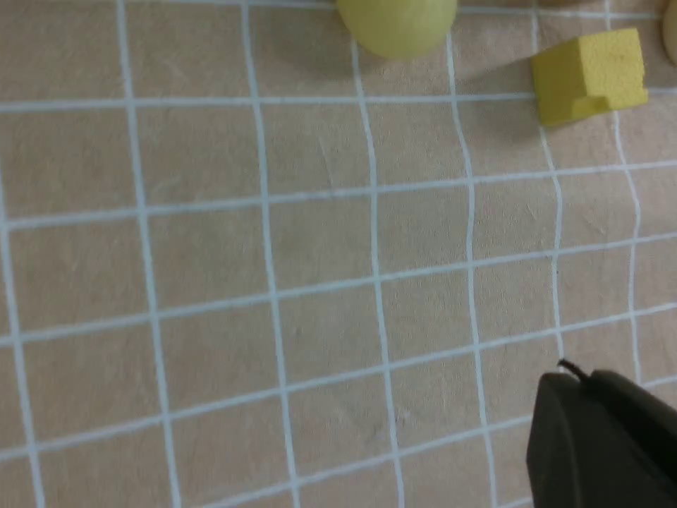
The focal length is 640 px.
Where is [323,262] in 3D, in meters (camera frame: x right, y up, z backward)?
(-0.006, -0.004, -0.272)

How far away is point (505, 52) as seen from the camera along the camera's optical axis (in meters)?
0.31

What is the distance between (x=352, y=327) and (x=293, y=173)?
0.07m

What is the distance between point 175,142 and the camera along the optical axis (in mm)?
249

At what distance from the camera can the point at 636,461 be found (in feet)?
0.29

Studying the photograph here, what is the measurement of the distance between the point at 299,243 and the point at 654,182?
0.20m

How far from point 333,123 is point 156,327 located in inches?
4.41

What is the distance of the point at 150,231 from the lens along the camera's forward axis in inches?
9.69

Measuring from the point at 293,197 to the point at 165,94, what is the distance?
6.4 centimetres

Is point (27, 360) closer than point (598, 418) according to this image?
No

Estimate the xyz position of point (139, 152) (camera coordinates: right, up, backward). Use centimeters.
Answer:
(-7.6, 3.9, -24.4)

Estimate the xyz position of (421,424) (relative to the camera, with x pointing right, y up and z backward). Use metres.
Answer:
(0.038, -0.077, -0.289)

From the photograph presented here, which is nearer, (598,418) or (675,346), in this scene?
(598,418)

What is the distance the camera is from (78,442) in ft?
0.78

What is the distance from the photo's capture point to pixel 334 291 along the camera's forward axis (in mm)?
274

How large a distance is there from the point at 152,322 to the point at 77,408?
0.135 feet

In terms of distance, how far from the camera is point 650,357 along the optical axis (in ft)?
1.12

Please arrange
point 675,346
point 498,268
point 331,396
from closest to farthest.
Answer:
point 331,396 < point 498,268 < point 675,346

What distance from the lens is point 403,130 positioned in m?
0.29

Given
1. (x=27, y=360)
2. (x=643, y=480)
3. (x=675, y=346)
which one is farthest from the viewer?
(x=675, y=346)

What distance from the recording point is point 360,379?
0.28 metres

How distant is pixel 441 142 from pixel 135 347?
0.16 meters

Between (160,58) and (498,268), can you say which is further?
(498,268)
